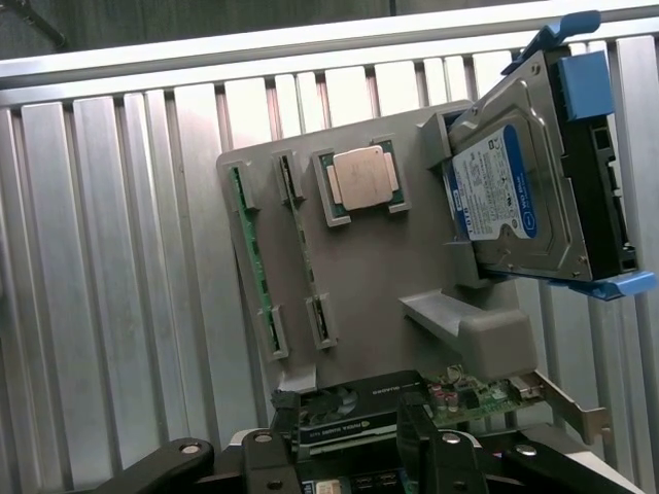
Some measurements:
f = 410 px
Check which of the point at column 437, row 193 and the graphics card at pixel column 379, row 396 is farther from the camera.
I'd go with the point at column 437, row 193.
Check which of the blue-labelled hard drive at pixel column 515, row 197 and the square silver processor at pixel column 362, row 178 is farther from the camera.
I'd go with the square silver processor.
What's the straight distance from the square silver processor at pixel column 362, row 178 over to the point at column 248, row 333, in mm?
Around 148 millimetres, point to point.
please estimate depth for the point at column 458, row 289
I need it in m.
Roughly 0.32 metres.
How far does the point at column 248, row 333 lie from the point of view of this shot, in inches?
Approximately 12 inches.
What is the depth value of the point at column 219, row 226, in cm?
Roughly 32 centimetres.
